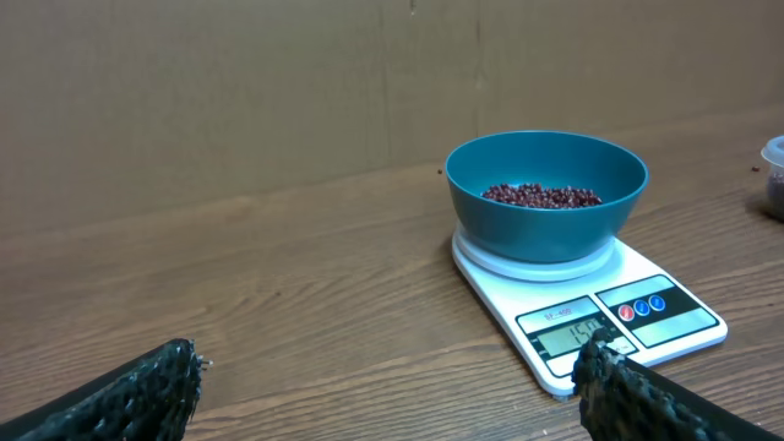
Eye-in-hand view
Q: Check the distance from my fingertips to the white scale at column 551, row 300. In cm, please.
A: 25.4
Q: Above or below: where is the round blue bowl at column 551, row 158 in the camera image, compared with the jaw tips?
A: above
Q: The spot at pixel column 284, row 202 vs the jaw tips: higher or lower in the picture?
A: higher
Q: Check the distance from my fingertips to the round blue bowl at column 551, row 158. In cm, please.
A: 37.2
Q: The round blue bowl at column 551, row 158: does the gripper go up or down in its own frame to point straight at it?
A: down
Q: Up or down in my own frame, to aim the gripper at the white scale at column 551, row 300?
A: down
